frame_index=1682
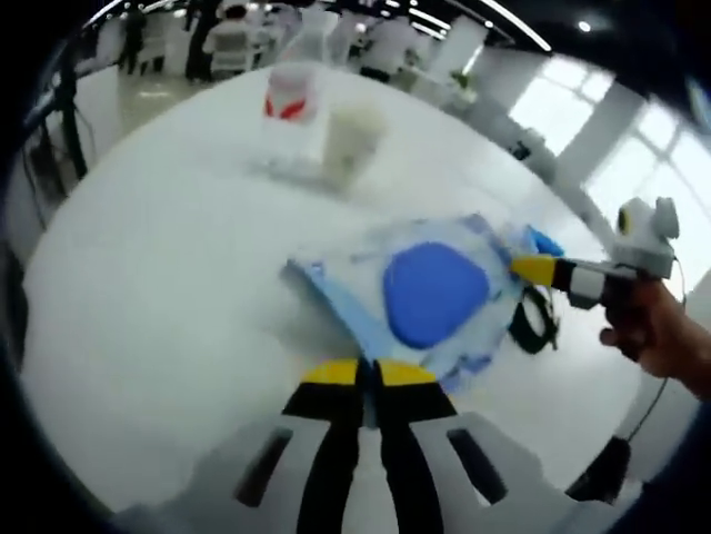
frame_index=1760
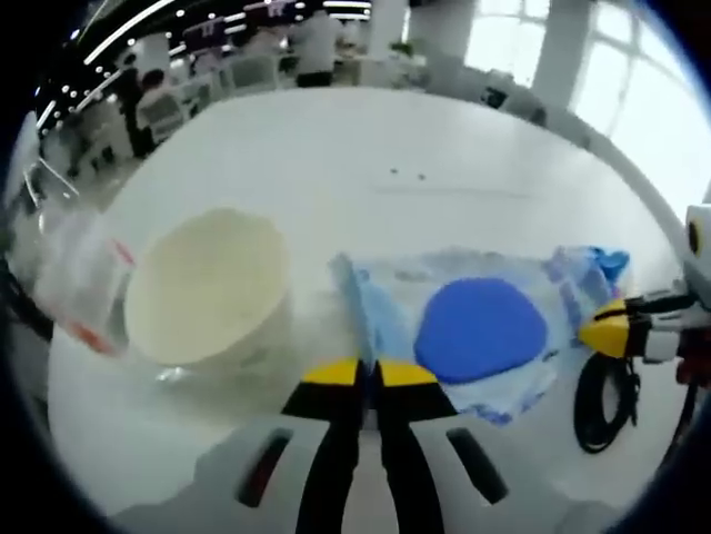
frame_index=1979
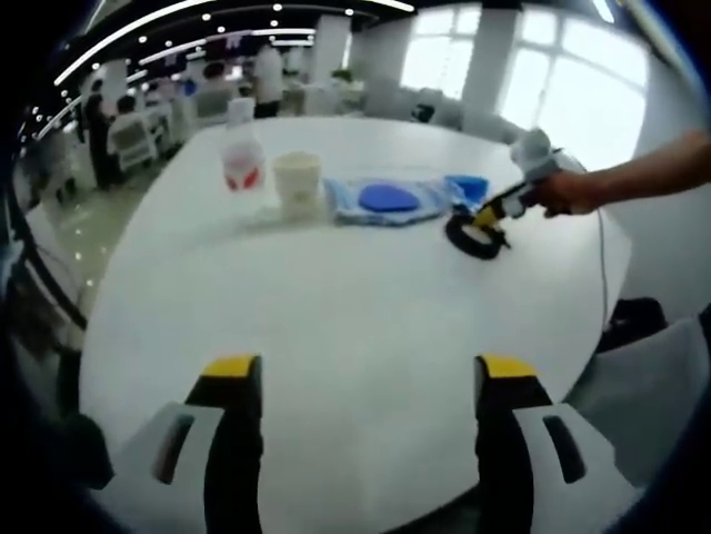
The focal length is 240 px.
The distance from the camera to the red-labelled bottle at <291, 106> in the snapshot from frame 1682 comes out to seventeen centimetres.
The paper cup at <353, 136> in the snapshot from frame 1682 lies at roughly twenty centimetres from the camera.
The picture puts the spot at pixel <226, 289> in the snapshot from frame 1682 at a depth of fifteen centimetres.
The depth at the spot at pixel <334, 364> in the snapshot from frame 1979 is twenty centimetres.
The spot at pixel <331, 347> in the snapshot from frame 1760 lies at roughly fourteen centimetres from the camera.
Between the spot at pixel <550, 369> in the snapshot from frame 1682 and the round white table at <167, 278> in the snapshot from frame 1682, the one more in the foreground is the round white table at <167, 278> in the snapshot from frame 1682.
